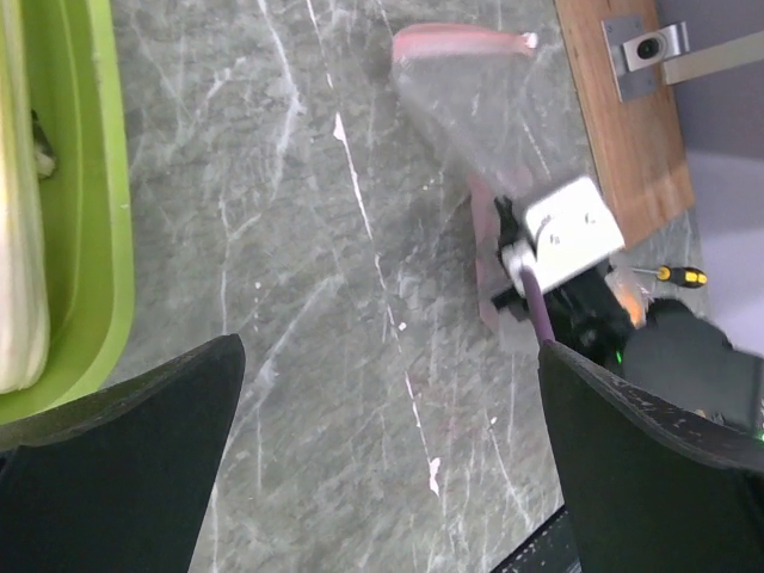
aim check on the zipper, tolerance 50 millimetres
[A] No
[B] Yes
[A] No
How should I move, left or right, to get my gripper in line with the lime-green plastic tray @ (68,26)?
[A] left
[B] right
[A] left
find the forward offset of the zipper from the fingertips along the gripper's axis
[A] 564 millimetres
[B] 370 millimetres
[B] 370 millimetres
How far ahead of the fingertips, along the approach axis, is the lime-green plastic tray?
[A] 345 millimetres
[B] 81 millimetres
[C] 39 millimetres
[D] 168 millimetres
[D] 168 millimetres
